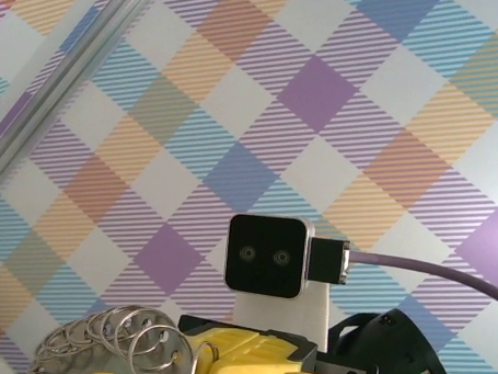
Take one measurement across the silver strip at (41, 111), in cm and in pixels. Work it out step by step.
Real span: about 4.7 cm
Opposite edges: (30, 102), (53, 120)
Span in the image = sqrt((53 - 30)^2 + (120 - 102)^2) = 29 px
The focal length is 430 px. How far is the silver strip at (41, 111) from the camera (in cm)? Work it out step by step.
Depth = focal length * real span / span in the image = 430 * 4.7 / 29 = 69.7 cm
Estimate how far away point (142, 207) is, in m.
0.726
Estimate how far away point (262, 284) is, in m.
0.223
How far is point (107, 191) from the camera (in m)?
0.738
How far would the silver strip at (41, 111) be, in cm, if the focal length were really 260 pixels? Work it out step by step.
Depth = focal length * real span / span in the image = 260 * 4.7 / 29 = 42.1 cm
